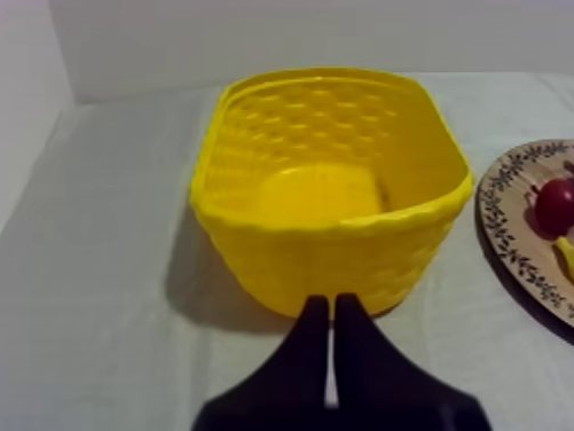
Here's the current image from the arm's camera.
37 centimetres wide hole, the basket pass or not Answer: Yes
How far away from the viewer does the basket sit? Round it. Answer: Approximately 46 centimetres
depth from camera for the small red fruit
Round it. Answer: Approximately 37 centimetres
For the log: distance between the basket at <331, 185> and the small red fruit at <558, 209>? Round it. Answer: Approximately 23 centimetres
